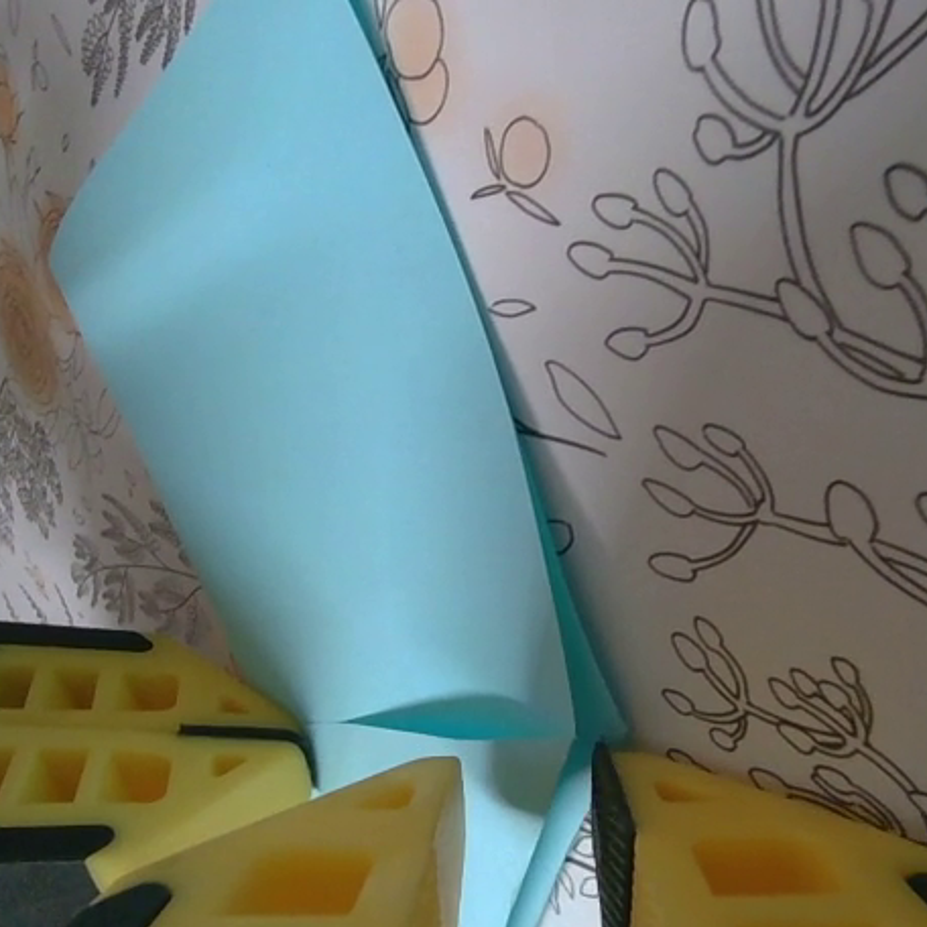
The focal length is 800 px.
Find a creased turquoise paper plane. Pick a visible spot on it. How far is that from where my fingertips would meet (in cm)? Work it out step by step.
Where the fingertips would meet: pixel (534, 789), depth ≈ 9.3 cm
Creased turquoise paper plane: pixel (259, 269), depth ≈ 11.6 cm
Forward = object depth − fingertip depth = 11.6 − 9.3 = 2.3 cm
Right of the fingertips ≈ -4.0 cm
Down from the fingertips ≈ -6.8 cm
Straight-line distance = √(forward² + right² + down²) = √(2.3² + (-4.0)² + (-6.8)²) = 8.2 cm
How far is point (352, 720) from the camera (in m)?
0.14
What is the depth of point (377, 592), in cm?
12.0
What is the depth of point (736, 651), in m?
0.08
